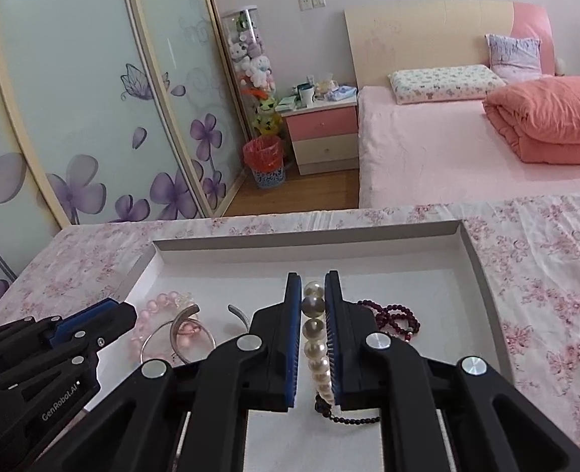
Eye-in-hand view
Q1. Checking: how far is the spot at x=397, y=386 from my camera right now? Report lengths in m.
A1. about 0.06 metres

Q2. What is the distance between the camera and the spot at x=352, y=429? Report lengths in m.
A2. about 0.17 metres

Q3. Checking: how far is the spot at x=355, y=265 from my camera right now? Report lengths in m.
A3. about 0.28 metres

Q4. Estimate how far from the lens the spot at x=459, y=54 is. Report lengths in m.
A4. about 1.52 metres

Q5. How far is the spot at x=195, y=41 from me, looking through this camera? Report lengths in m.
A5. about 1.57 metres

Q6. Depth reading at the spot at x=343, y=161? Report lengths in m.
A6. about 1.90 metres

